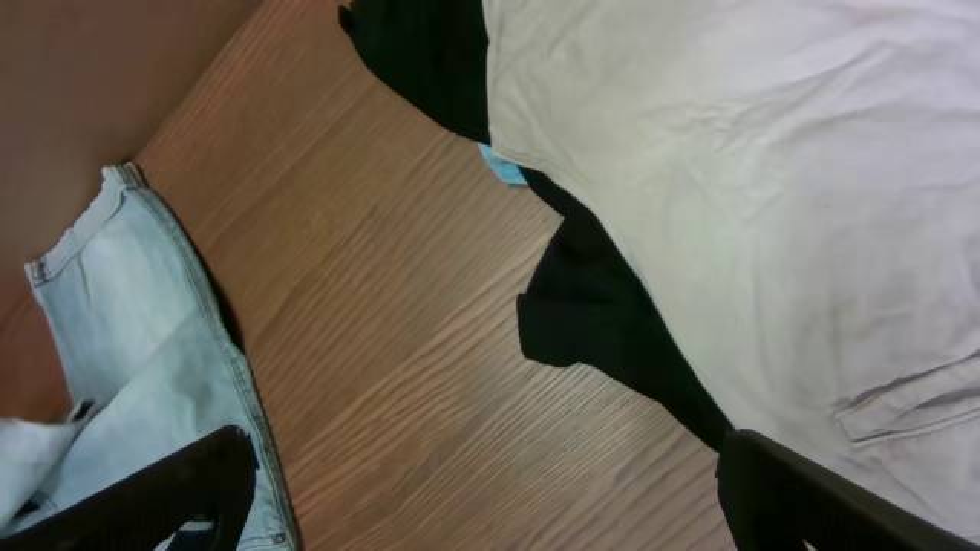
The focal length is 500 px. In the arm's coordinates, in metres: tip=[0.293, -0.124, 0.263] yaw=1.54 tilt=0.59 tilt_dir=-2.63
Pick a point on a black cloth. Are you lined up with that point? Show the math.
Black cloth: at (590, 322)
Spot straight below the gripper: (607, 350)
Offset right in the image: about -0.011 m
Offset up in the image: about 0.019 m
Image right, in the arm's axes = (cos(yaw), sin(yaw)) = (cos(1.54), sin(1.54)) = (0.031, 1.000)
Image up, in the arm's axes = (-sin(yaw), cos(yaw)) = (-1.000, 0.031)
Move = offset right * image right + offset up * image up = -0.011 * (0.031, 1.000) + 0.019 * (-1.000, 0.031) = (-0.019, -0.010) m
Goal = tip + move = (0.293, -0.124) + (-0.019, -0.010) = (0.274, -0.134) m
Length of the move = sqrt((-0.019)^2 + (-0.010)^2) = 0.021 m
Lined up (within 0.02 m)? 0.021 >= 0.02, so no
